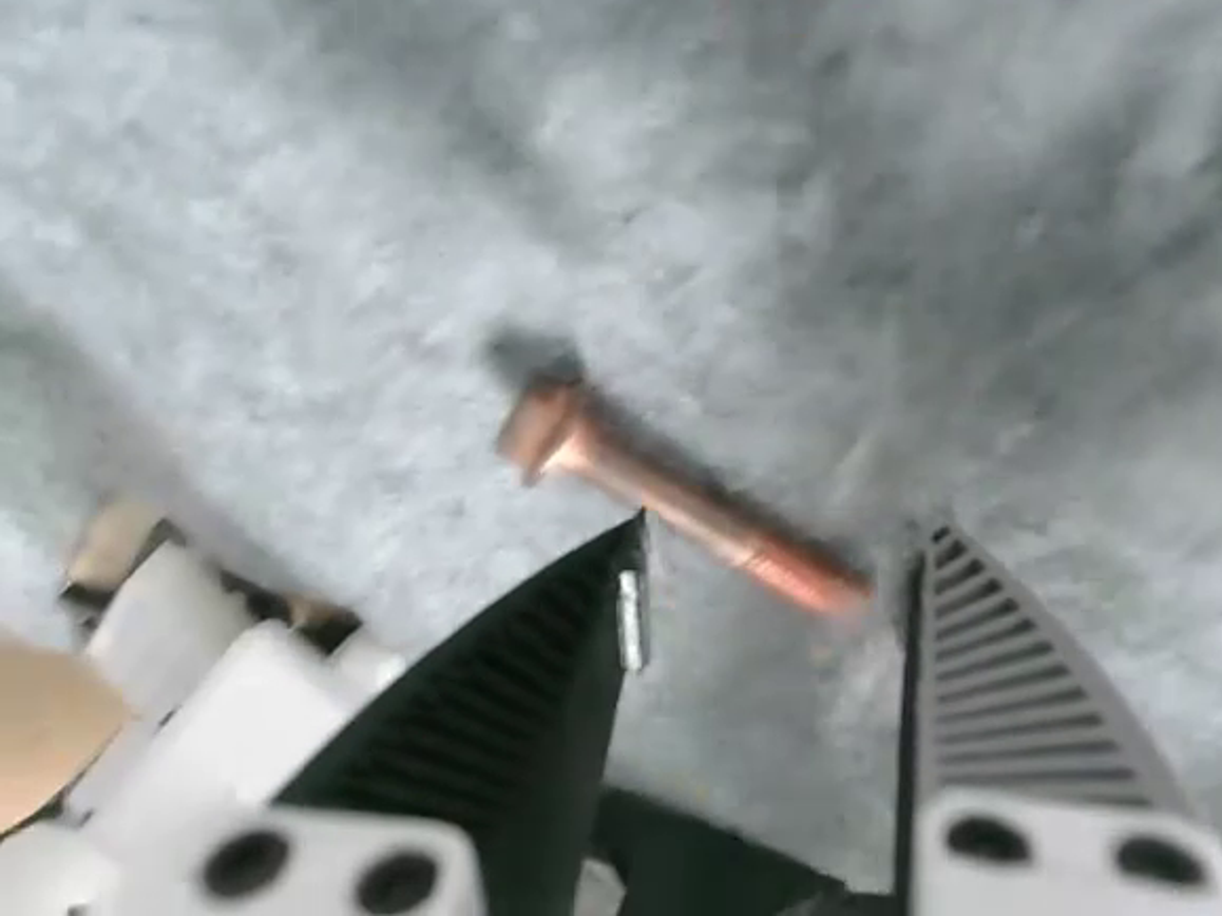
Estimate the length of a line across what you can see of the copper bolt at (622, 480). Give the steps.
True span: about 6.2 cm
Edges: (516, 408), (811, 608)
Span in the image = sqrt((811 - 516)^2 + (608 - 408)^2) = 356 px
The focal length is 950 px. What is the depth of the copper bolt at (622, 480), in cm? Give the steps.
Distance = focal length * true span / span in the image = 950 * 6.2 / 356 = 16.5 cm
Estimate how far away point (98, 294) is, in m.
0.173
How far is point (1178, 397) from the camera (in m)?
0.127
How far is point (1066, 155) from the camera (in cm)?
11.4
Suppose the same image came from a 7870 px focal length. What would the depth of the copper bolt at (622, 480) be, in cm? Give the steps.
Distance = focal length * true span / span in the image = 7870 * 6.2 / 356 = 137.1 cm
